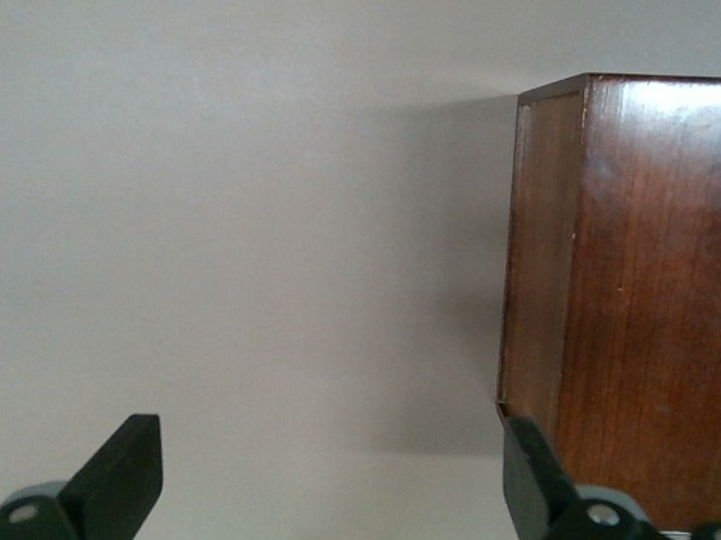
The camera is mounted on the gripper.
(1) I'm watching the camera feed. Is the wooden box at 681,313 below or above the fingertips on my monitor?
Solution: In the photo, the wooden box at 681,313 is above the fingertips.
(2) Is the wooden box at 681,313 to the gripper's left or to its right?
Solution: Pretty sure it's right.
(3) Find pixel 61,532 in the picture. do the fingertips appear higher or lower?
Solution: The fingertips are higher in the picture.
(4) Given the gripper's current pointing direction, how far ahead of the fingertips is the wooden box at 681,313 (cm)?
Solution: 25.6 centimeters in the pointing direction.
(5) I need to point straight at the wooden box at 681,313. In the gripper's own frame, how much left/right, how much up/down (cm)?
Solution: It's 23.7 centimeters to the right and 2.3 centimeters down.
